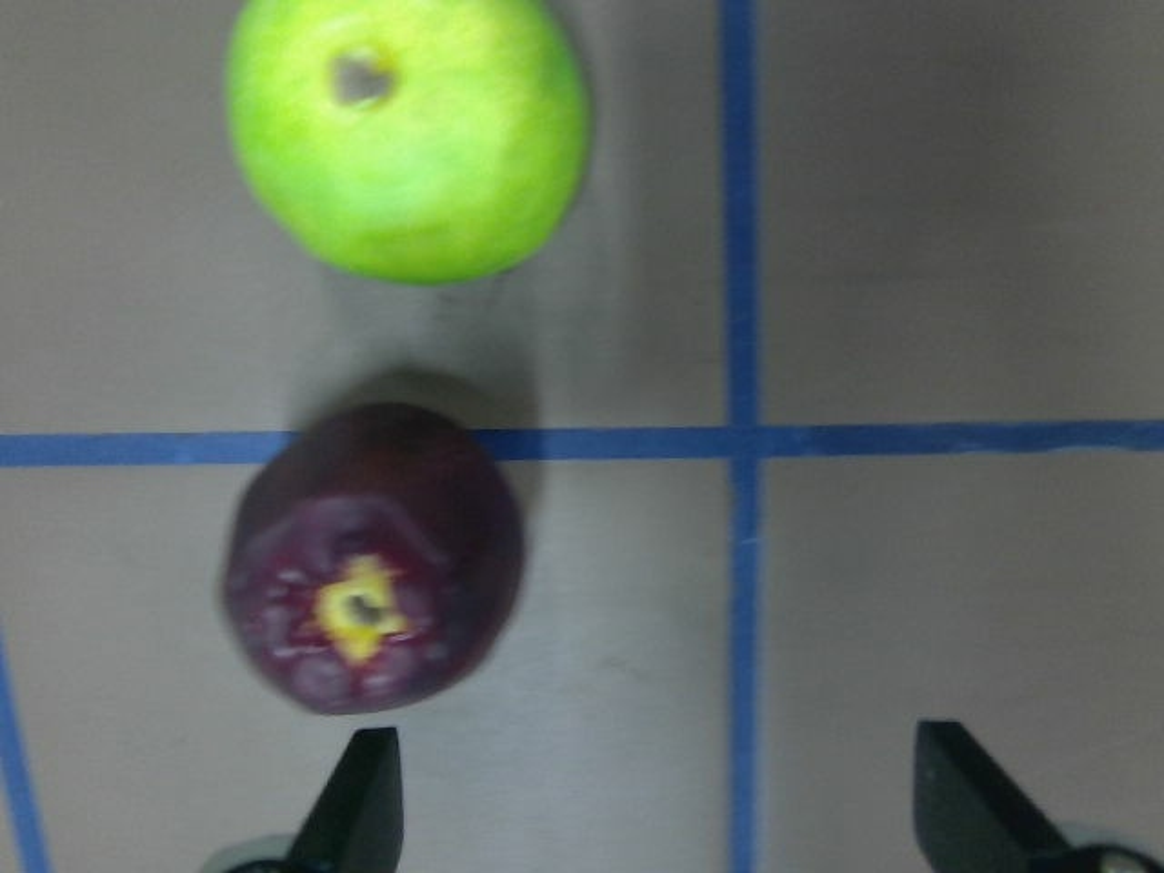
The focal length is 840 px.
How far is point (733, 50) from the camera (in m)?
0.23
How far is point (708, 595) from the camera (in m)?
0.27
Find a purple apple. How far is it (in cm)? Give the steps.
Location: (370, 590)
Endpoints: (236, 629), (510, 491)
Size in pixels = sqrt((510 - 236)**2 + (629 - 491)**2) = 307 px
True size ~ 7.3 cm
Depth = focal length * true size / size in pixels = 840 * 7.3 / 307 = 20.0 cm
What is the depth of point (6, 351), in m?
0.25
